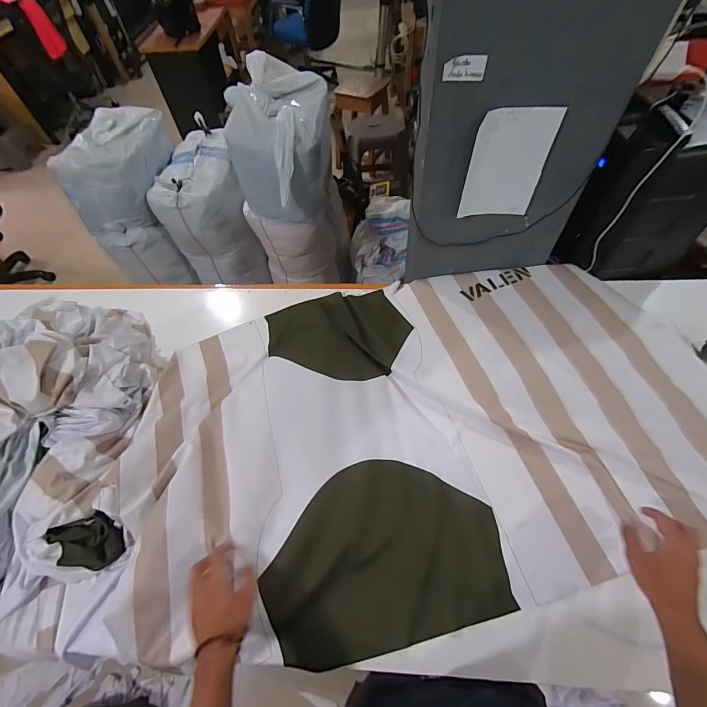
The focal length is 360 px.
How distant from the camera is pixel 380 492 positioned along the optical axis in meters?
0.67

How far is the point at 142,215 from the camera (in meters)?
1.36

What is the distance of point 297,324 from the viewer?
89.2 centimetres

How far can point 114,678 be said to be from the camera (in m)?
1.18

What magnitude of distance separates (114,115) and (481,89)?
4.566 ft

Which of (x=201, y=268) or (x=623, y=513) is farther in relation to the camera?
(x=201, y=268)

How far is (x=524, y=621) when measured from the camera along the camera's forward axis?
0.56 m

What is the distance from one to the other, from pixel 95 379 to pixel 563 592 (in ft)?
3.16

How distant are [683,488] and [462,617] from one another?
459mm

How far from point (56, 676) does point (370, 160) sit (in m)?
2.89

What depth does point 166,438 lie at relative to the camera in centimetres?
69.1

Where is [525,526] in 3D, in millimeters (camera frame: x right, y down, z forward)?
(313, 315, 651)

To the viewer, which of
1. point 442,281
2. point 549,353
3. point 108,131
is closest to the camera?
point 549,353

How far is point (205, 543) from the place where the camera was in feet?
1.97

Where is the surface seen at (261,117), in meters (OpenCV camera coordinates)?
(-0.290, -0.740, 1.128)

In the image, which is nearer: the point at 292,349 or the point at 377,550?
the point at 377,550

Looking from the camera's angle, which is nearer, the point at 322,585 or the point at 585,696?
the point at 322,585

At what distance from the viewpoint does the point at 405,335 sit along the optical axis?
2.790 ft

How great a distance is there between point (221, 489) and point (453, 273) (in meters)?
0.72

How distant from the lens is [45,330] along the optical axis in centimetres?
79.3

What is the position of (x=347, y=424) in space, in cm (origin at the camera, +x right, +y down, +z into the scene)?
(-1.2, 14.2, 71.5)

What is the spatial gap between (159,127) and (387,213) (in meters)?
1.00

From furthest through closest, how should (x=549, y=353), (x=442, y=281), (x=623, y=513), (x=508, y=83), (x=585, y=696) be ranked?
(x=585, y=696) > (x=442, y=281) > (x=549, y=353) > (x=623, y=513) > (x=508, y=83)
